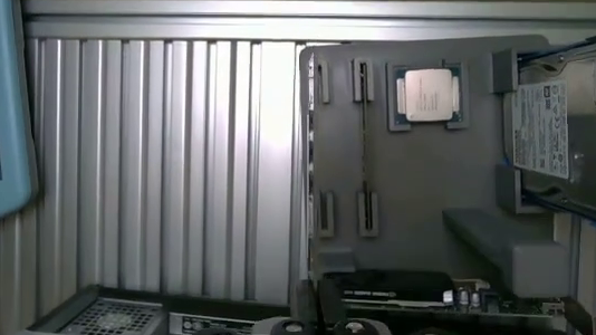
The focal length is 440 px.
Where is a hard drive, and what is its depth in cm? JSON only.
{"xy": [569, 113], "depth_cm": 26.3}
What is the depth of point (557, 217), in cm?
36.5
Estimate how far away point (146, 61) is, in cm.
39.4
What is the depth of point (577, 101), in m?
0.255
